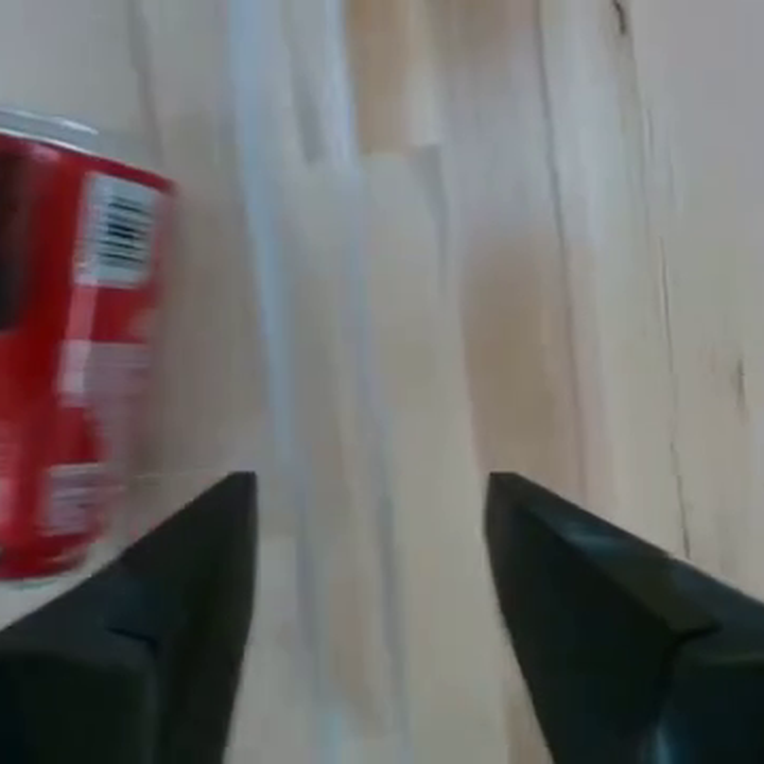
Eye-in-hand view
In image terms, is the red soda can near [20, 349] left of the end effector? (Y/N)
Y

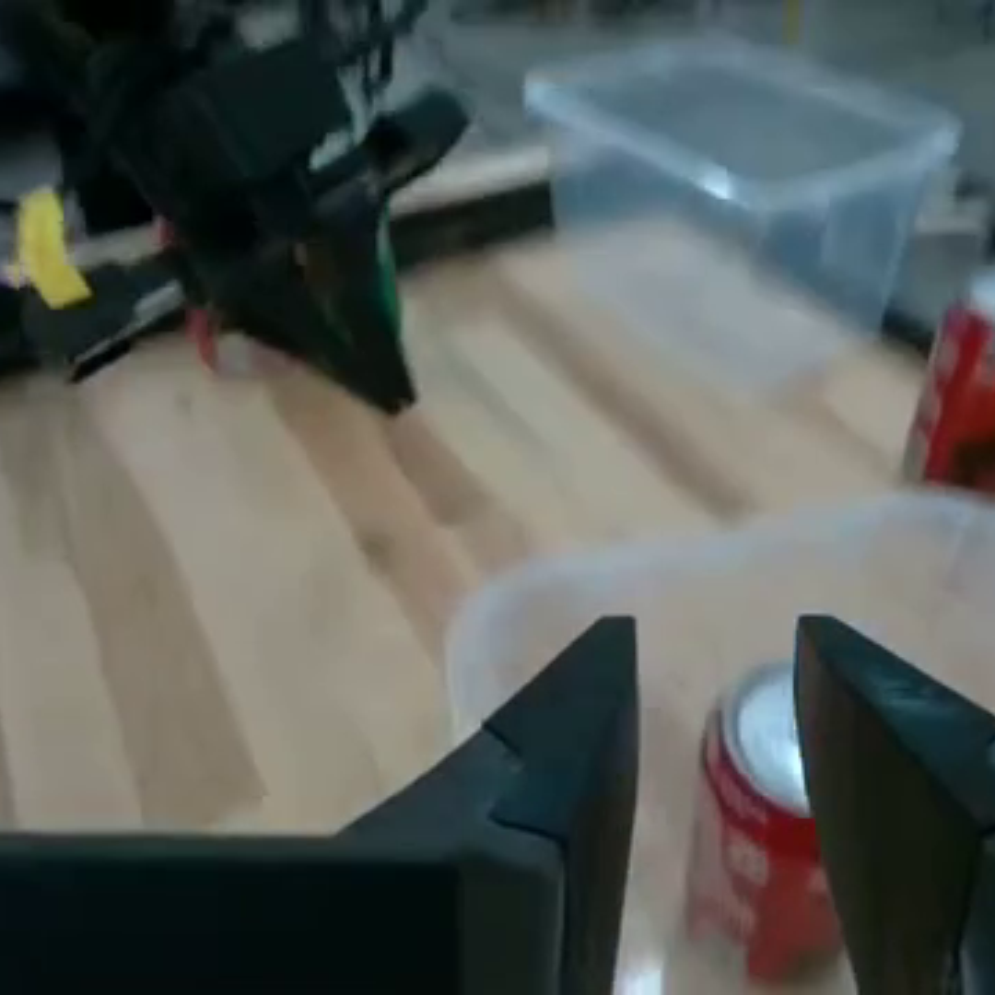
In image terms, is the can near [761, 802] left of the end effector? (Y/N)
N

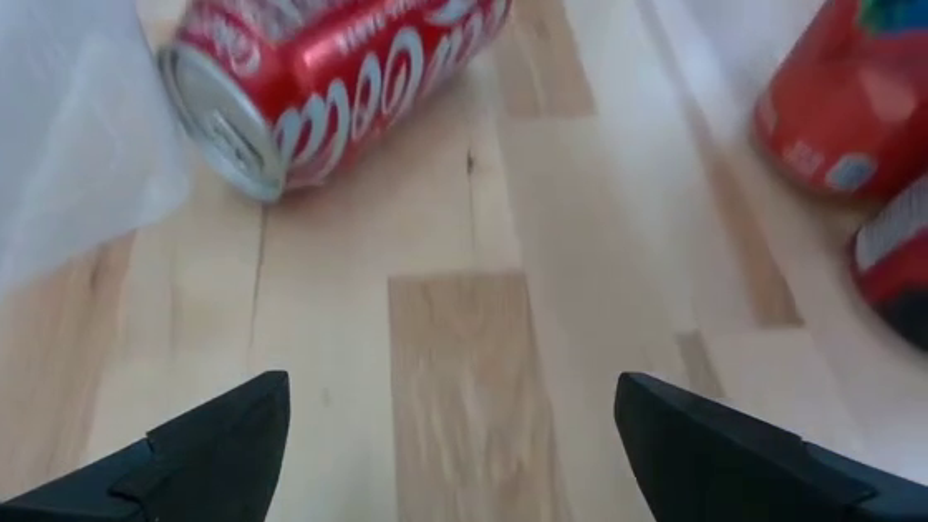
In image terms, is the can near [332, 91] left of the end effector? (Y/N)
Y

